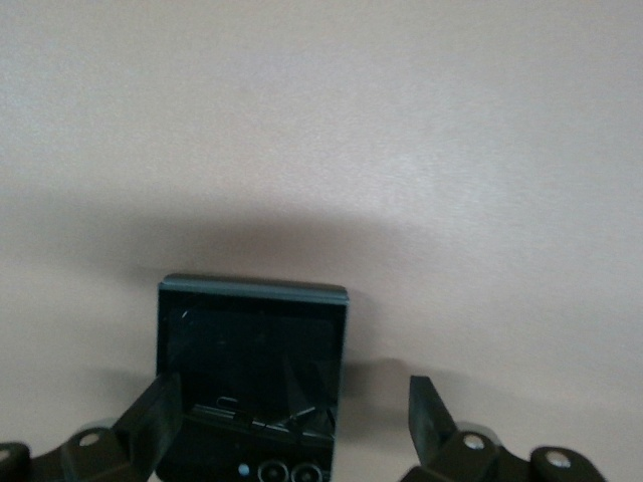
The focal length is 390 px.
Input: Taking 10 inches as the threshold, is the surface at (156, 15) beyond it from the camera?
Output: No
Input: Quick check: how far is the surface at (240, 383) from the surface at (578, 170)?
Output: 6.3 inches
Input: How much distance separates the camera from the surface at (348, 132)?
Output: 6.1 inches
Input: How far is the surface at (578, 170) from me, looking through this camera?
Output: 6.2 inches
